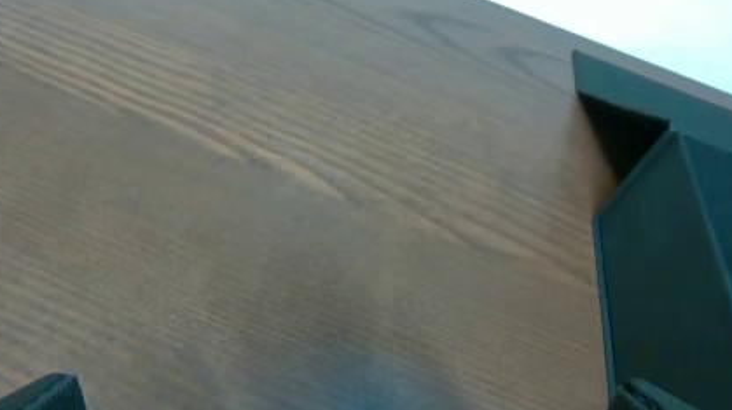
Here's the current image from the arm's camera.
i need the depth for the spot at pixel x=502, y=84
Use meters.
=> 0.467 m
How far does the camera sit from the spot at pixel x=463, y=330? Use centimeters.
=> 28.6 cm
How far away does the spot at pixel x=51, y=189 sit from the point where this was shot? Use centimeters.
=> 27.0 cm
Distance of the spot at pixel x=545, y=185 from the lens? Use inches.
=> 15.3 in
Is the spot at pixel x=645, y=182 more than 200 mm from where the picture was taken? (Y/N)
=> Y
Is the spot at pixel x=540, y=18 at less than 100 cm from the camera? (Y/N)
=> Y
